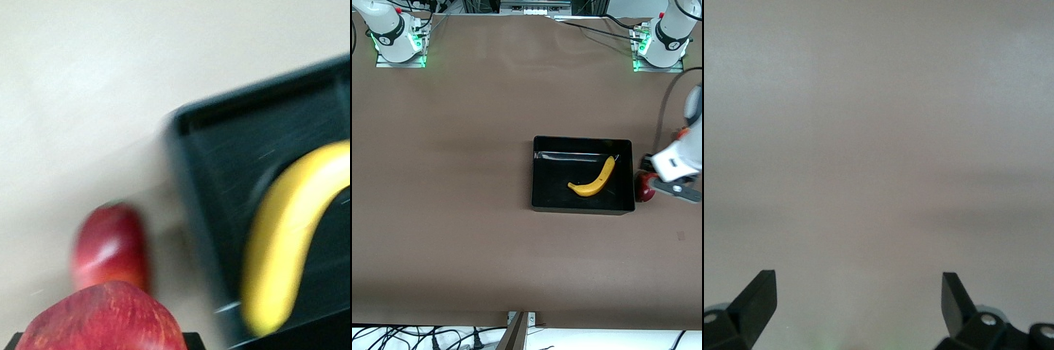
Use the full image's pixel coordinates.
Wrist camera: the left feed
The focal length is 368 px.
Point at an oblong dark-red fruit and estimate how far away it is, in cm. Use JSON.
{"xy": [110, 249], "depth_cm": 27.7}
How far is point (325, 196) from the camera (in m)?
0.30
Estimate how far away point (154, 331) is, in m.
0.13
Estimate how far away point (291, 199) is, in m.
0.30
